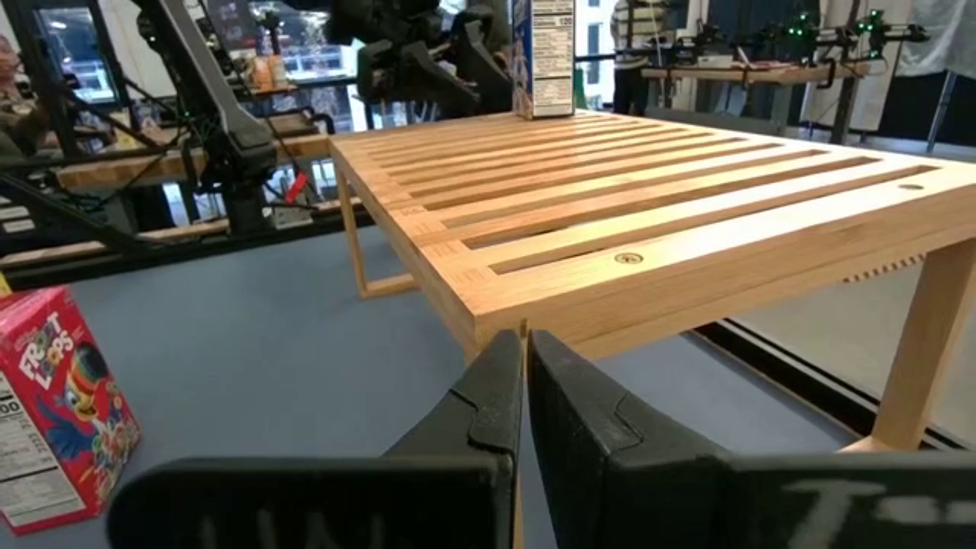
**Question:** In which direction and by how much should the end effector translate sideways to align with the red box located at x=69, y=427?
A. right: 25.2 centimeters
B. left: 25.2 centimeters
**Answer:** B. left: 25.2 centimeters

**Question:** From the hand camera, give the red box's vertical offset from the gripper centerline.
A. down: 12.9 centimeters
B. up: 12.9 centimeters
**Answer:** A. down: 12.9 centimeters

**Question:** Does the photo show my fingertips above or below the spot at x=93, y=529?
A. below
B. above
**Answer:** B. above

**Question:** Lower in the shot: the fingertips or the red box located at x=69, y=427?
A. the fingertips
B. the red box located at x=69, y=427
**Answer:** B. the red box located at x=69, y=427

